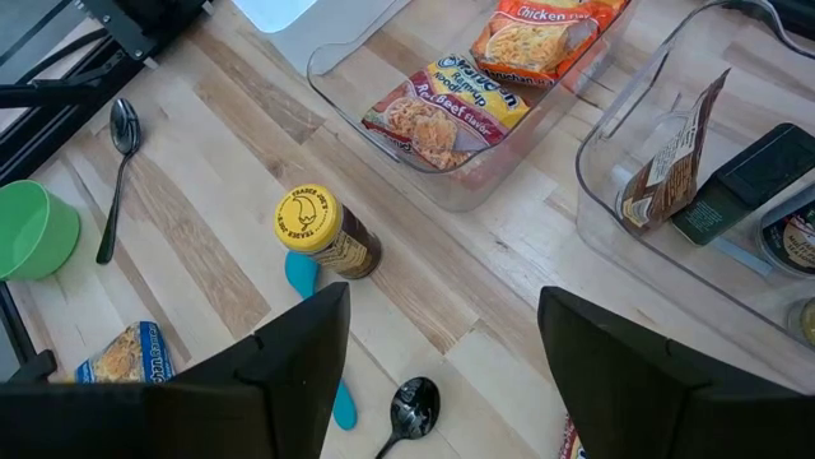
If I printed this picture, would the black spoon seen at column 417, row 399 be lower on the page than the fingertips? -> Yes.
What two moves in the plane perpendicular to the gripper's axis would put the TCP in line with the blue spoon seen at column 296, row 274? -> Left by 115mm and down by 117mm.
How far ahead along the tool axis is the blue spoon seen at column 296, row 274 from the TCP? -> 251mm.
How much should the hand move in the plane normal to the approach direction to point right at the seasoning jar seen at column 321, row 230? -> Left by 70mm and down by 43mm.
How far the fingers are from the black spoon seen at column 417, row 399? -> 230mm.
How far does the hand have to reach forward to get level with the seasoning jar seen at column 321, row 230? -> 170mm.
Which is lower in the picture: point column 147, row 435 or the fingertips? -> Point column 147, row 435.
